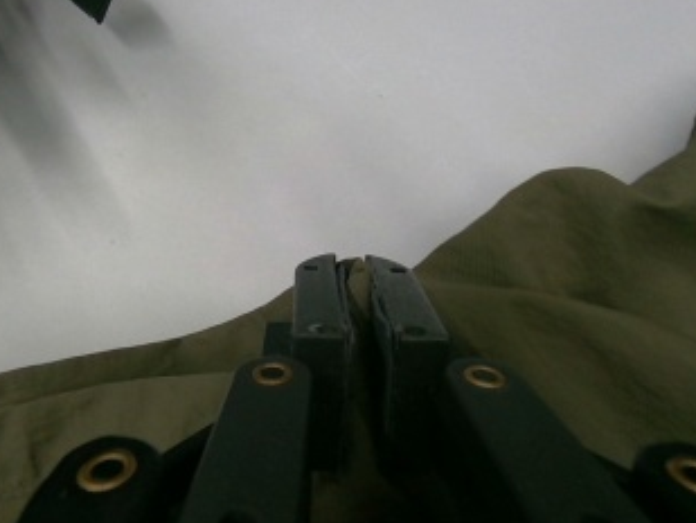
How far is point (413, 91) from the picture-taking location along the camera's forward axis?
216 millimetres

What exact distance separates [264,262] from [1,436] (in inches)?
3.77

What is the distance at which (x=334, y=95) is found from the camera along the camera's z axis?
0.21 meters

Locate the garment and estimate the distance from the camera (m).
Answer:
(602, 282), 0.129 m

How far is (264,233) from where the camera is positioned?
183 mm

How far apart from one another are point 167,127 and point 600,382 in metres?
0.18

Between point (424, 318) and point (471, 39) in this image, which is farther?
point (471, 39)

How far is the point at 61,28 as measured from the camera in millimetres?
229

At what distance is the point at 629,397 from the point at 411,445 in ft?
0.16

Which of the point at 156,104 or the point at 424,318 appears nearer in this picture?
the point at 424,318

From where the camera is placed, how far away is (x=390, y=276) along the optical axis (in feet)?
0.34

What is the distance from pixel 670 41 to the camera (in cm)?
23.4

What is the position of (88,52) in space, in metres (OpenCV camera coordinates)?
(-0.124, -0.100, 0.222)

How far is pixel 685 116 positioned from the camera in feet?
0.71

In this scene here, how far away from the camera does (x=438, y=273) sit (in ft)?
0.47

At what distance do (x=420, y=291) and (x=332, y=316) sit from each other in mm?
19

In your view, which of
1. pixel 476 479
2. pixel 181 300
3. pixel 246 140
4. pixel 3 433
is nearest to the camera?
pixel 476 479

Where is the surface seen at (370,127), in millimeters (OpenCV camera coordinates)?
(9, -56, 207)
